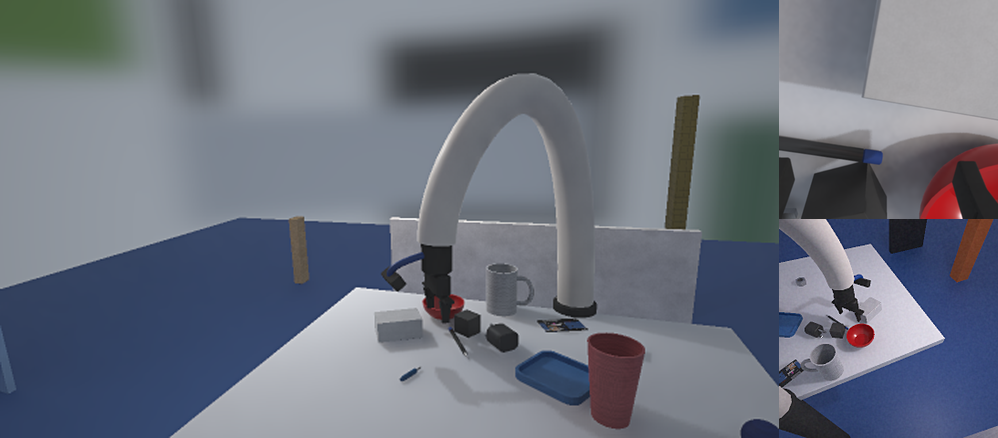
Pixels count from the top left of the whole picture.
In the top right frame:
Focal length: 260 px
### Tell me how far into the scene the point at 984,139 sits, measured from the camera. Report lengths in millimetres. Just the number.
155

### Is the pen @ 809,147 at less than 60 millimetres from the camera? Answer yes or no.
no

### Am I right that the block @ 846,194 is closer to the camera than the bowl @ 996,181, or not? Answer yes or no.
yes

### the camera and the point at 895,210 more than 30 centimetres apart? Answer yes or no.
no

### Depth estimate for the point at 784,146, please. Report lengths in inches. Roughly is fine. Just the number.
6

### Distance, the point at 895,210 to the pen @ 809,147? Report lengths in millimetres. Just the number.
86

